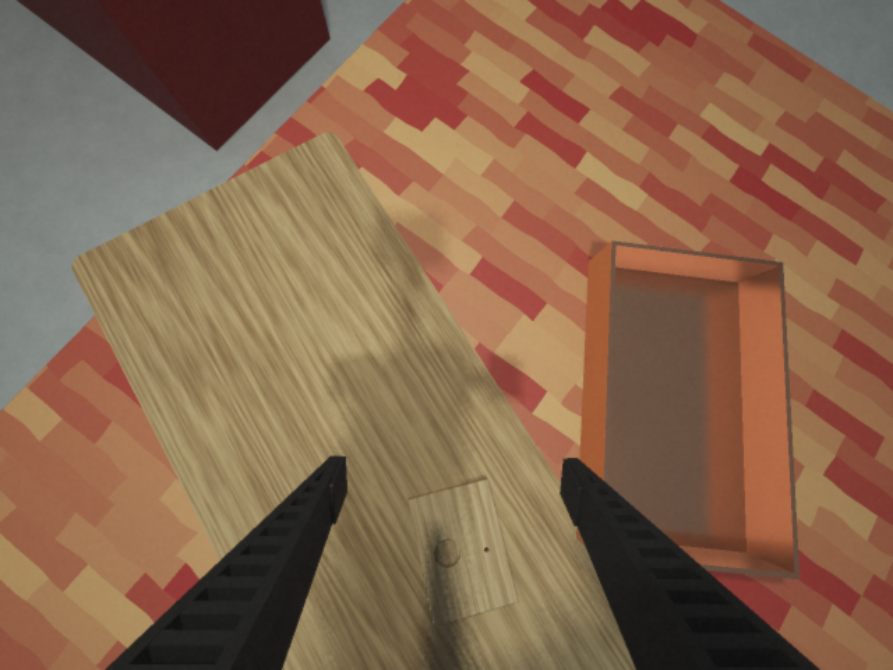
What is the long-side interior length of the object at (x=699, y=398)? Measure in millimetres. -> about 251mm
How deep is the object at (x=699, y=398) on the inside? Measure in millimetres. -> about 48mm
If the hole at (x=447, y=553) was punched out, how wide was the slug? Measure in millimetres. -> about 22mm
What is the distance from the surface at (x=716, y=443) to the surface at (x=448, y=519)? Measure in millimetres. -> about 257mm
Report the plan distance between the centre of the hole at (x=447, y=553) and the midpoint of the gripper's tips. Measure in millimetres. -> about 92mm
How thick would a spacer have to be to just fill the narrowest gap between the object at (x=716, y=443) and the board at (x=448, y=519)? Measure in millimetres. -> about 64mm
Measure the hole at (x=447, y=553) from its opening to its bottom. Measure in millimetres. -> about 6mm
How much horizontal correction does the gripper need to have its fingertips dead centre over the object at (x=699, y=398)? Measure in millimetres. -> about 216mm
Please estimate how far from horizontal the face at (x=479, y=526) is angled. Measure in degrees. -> about 0°
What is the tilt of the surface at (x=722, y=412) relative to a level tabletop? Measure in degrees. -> about 0°
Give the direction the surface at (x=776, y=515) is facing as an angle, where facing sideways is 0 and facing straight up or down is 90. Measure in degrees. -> about 0°
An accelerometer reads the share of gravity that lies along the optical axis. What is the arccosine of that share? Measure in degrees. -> about 11°
